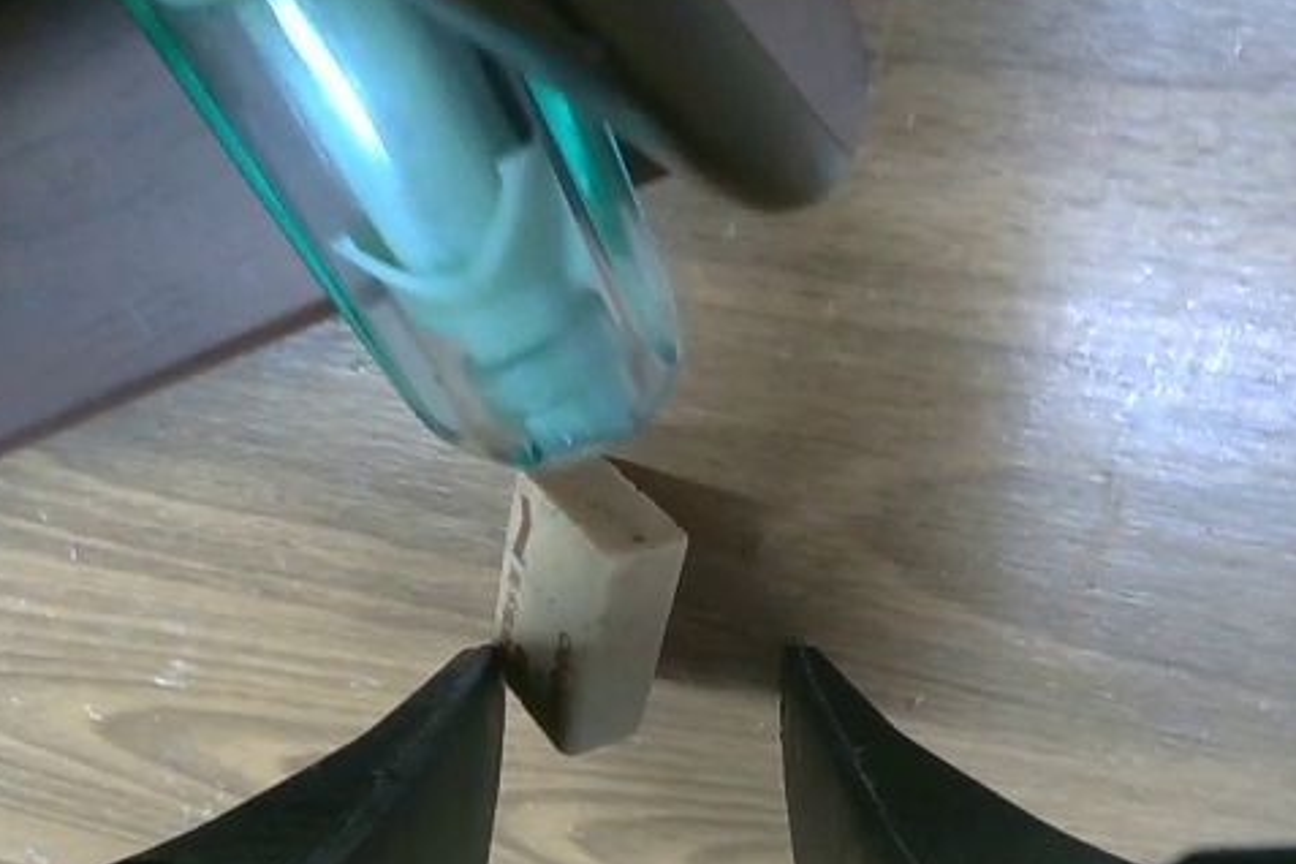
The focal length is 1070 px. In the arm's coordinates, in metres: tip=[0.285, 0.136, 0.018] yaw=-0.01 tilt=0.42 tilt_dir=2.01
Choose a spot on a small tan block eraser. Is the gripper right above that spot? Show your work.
Small tan block eraser: at (590, 582)
Spot straight below the gripper: (640, 673)
Offset right in the image: about -0.002 m
Offset up in the image: about 0.022 m
Image right, in the arm's axes = (cos(yaw), sin(yaw)) = (cos(-0.01), sin(-0.01)) = (1.000, -0.010)
Image up, in the arm's axes = (-sin(yaw), cos(yaw)) = (0.010, 1.000)
Move = offset right * image right + offset up * image up = -0.002 * (1.000, -0.010) + 0.022 * (0.010, 1.000) = (-0.002, 0.022) m
New position = tip + move = (0.285, 0.136) + (-0.002, 0.022) = (0.283, 0.158) m
Length of the move = sqrt((-0.002)^2 + 0.022^2) = 0.022 m
Lined up (within 0.02 m)? 0.022 >= 0.02, so no
